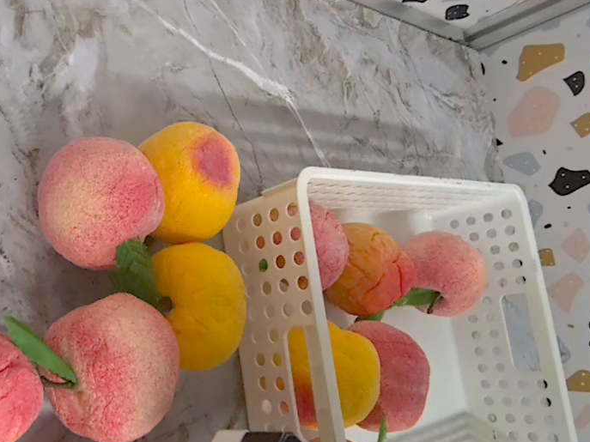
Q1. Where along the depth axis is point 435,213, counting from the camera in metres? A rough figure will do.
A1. ~0.65 m.

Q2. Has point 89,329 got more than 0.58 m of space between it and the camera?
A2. No.

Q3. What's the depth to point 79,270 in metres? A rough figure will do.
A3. ~0.33 m.

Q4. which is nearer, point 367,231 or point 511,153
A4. Point 367,231.

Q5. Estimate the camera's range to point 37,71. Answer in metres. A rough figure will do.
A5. ~0.34 m.

